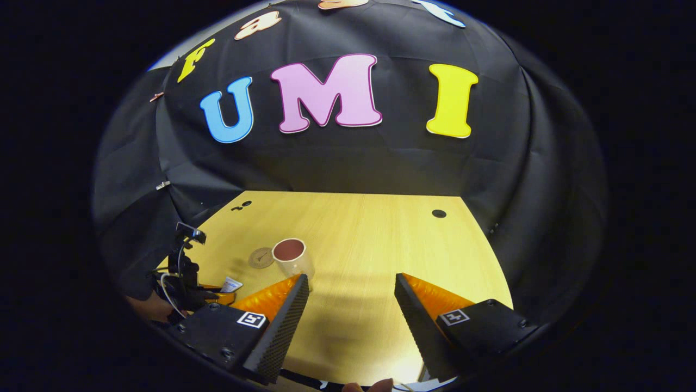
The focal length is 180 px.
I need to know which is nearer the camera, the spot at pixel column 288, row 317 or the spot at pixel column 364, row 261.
the spot at pixel column 288, row 317
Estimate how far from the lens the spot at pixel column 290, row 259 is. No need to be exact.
approximately 40 centimetres
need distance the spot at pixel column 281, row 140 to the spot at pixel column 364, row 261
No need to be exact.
approximately 56 centimetres
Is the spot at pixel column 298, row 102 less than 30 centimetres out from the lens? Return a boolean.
false
